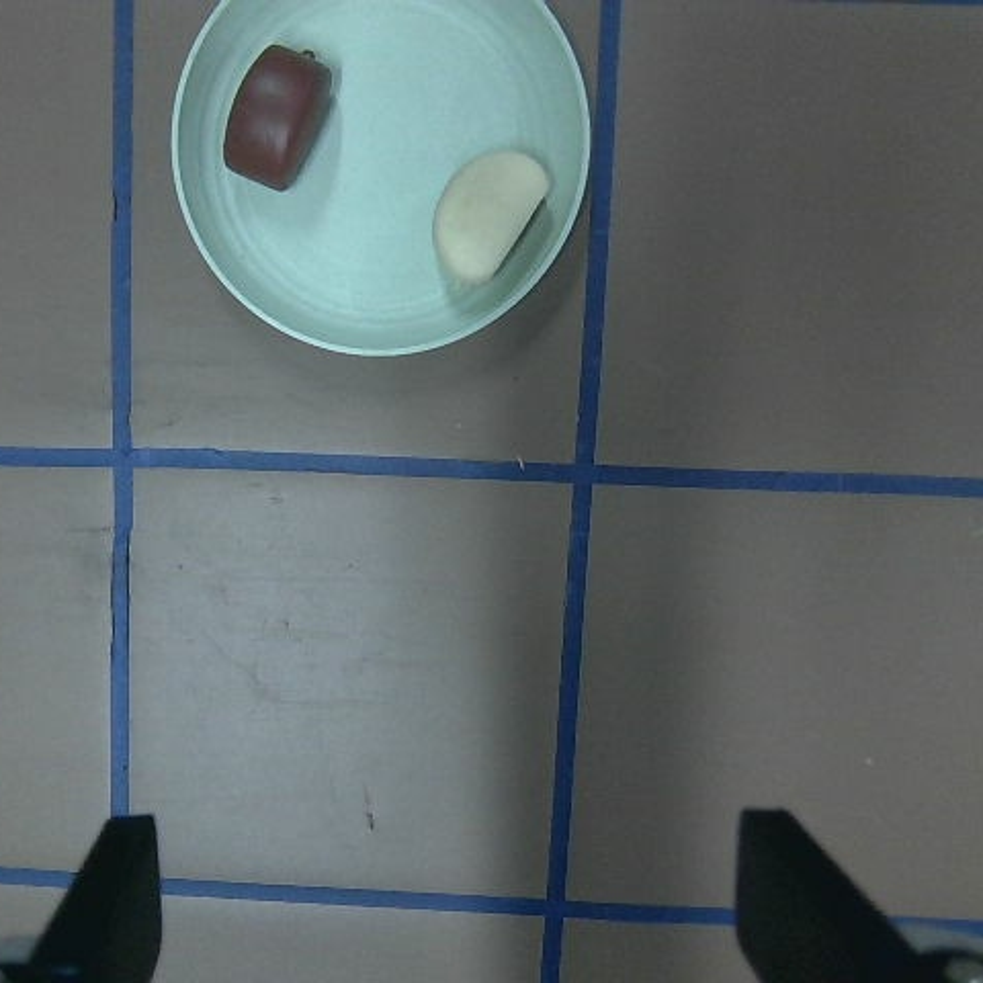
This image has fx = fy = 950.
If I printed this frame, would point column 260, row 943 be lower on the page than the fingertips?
yes
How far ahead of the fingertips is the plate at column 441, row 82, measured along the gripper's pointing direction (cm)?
33.1 cm
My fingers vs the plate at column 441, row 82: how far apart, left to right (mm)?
24 mm to the right
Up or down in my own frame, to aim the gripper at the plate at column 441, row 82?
up
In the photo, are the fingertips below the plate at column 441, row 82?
yes
